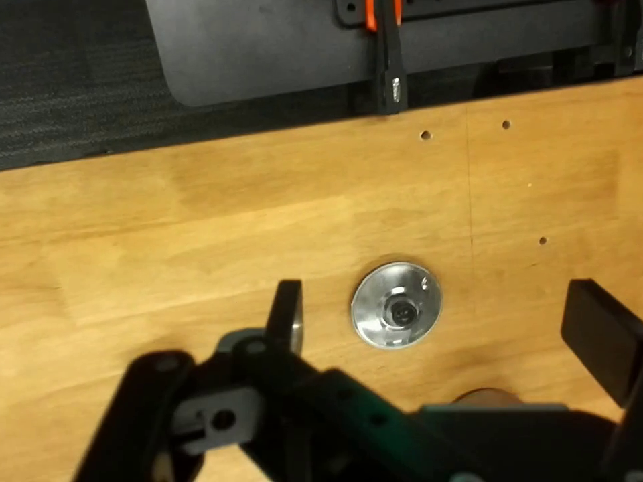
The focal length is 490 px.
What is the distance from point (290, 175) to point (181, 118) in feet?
2.795

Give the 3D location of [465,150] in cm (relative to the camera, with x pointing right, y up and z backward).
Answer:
(13.8, 8.7, -46.7)

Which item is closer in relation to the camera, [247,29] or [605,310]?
[605,310]

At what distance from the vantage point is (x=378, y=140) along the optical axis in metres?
0.455

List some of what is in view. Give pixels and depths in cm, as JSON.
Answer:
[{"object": "teapot", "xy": [488, 397], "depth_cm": 53.4}]

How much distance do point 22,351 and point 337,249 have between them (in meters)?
0.306

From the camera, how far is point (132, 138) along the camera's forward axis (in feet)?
3.976

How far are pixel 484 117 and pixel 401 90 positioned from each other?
98mm

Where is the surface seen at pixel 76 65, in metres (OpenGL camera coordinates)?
(-0.557, 0.401, -1.155)

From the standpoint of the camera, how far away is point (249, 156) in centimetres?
44.5

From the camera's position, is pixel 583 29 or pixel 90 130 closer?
pixel 583 29

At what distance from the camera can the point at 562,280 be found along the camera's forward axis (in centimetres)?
51.6

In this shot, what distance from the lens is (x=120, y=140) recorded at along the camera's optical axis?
1.211 metres

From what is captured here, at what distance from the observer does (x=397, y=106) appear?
1.380 ft

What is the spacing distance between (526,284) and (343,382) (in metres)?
0.470

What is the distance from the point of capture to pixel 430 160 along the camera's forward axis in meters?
0.465

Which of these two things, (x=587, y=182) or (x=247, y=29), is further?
(x=587, y=182)

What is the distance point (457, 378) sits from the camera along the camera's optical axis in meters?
0.533
